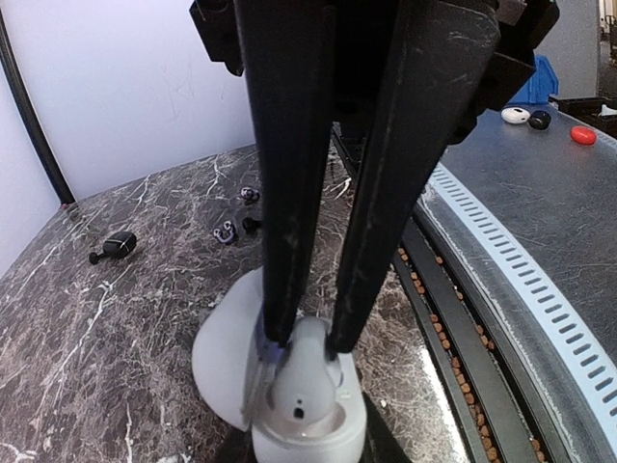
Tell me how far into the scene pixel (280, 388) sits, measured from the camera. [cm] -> 6.1
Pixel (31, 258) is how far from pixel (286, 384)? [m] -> 0.694
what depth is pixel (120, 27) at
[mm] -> 570
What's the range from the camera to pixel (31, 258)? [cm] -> 50.5
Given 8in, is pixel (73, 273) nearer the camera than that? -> no
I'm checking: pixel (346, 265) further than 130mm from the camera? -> no
